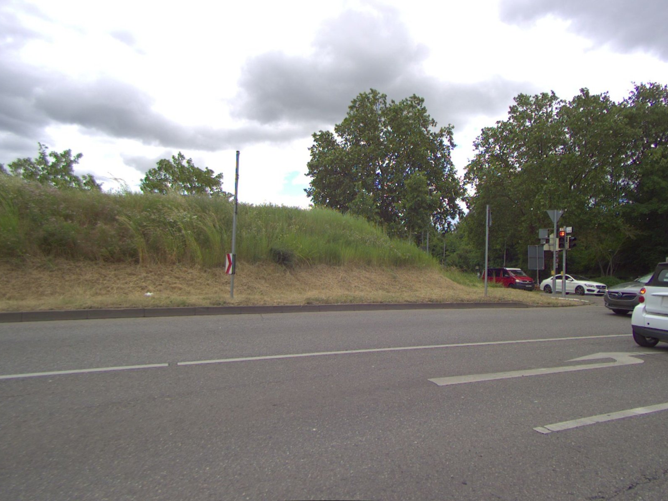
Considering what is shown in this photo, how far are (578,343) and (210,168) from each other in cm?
3255

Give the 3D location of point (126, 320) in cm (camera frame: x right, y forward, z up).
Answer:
(-381, 751, -124)

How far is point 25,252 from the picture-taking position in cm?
1004

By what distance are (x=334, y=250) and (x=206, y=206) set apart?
4817mm

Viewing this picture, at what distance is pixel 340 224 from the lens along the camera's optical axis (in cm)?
1785

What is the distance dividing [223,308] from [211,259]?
12.9 feet

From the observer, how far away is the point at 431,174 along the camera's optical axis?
39.6 metres

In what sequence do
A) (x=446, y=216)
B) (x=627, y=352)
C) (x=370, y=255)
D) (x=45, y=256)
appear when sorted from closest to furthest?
(x=627, y=352)
(x=45, y=256)
(x=370, y=255)
(x=446, y=216)

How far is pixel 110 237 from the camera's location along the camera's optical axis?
11.3 m

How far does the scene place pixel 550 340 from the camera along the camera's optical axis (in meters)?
7.29

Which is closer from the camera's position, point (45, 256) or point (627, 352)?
point (627, 352)

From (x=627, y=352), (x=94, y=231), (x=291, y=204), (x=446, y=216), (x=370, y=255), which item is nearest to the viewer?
(x=627, y=352)

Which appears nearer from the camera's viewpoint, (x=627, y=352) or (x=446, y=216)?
(x=627, y=352)

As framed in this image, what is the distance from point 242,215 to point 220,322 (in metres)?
7.94

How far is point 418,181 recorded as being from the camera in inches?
813

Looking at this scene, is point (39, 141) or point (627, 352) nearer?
point (627, 352)

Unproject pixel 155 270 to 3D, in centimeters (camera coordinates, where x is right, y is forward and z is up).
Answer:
(-501, 1145, -54)

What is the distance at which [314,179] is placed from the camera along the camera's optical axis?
36263 mm

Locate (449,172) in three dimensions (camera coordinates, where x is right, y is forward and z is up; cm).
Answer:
(1119, 3981, 722)

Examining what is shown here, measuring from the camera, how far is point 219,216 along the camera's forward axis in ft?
46.3

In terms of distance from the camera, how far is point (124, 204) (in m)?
13.0

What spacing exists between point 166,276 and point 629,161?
47.4 m

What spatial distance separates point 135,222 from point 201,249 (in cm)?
199
